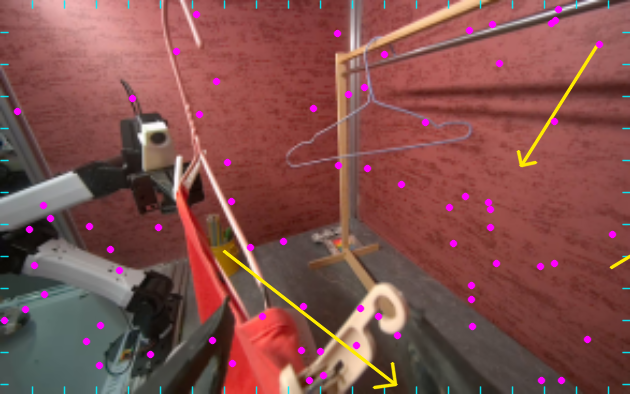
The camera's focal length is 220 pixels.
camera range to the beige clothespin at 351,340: 0.084 m
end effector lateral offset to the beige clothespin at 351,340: 0.015 m right
